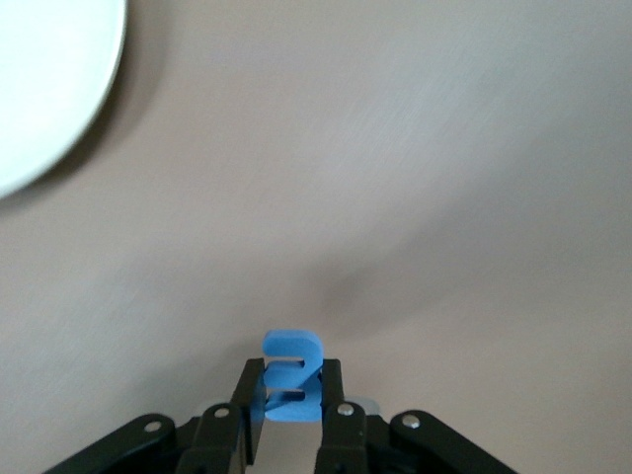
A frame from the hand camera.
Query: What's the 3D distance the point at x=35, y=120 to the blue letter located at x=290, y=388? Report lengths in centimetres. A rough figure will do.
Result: ~19 cm
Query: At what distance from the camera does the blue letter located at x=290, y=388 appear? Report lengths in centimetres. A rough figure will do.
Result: ~15 cm
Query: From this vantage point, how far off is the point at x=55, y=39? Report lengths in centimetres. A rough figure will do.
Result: ~20 cm
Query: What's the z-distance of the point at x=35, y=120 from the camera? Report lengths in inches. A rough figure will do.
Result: ~8 in
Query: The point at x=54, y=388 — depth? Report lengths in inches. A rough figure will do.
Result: ~8 in
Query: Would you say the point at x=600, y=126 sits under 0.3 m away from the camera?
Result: Yes
